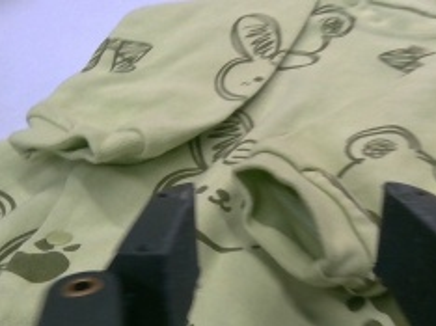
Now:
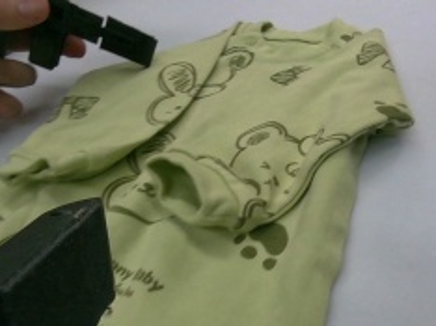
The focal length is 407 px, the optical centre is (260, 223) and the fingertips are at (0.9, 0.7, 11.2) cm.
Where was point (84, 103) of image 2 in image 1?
[132, 50]
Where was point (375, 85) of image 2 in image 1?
out of view
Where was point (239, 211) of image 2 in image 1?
[370, 270]
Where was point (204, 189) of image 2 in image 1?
[327, 231]
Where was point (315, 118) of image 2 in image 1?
out of view
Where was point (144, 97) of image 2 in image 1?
[213, 56]
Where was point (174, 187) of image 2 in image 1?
[263, 205]
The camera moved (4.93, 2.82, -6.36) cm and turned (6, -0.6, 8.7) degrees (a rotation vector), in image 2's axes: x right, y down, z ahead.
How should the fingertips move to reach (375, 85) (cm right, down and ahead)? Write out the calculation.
In image 1: out of view, so can't triangulate
Depth ≈ 24.9 cm
Right of the camera = (x - centre x) · depth / focal length = (375 - 260) · 24.9 / 407 = 7.0 cm
Down from the camera = (y - centre y) · depth / focal length = (85 - 223) · 24.9 / 407 = -8.4 cm
From the fingertips = (right, down, depth) - fingertips = (7.0, -8.4, 24.9) - (0.9, 0.7, 11.2) = (6.1, -9.1, 13.7) cm
Would the fingertips close on that exact spot? no
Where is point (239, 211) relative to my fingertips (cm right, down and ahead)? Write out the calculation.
In image 1: (370, 270)
Lens distortion: small
Without the rotation = (370, 270) rotated by (-6, 0.6, -8.7) degrees = (386, 296)
Parallax in x = 386 - 239 = 147 px
Pixels from centre = 386 - 260 = 126 px
Depth = (focal length · move right - pixels from centre · move ahead) / parallax = (407 · 4.93 - 126 · (-6.36)) / 147 = (2006.51 - (-801.36)) / 147 = 2807.87 / 147 = 19.1 cm
Right of the camera = (x - centre x) · depth / focal length = (239 - 260) · 19.1 / 407 = -1.0 cm
Down from the camera = (y - centre y) · depth / focal length = (211 - 223) · 19.1 / 407 = -0.6 cm
From the fingertips = (right, down, depth) - fingertips = (-1.0, -0.6, 19.1) - (0.9, 0.7, 11.2) = (-1.9, -1.3, 7.9) cm
Would the fingertips close on that exact spot? no
